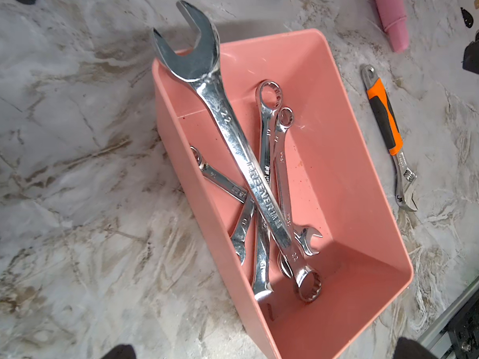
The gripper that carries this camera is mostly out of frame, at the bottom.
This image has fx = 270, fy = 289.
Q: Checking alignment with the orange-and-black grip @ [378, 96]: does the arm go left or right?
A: right
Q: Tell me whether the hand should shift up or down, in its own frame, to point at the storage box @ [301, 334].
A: down
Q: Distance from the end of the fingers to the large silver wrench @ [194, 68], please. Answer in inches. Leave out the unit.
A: 6.1
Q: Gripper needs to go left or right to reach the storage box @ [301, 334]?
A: right
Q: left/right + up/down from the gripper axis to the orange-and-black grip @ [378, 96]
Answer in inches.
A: 6.0 right; 1.7 up
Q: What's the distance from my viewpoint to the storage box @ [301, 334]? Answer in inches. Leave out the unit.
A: 9.5
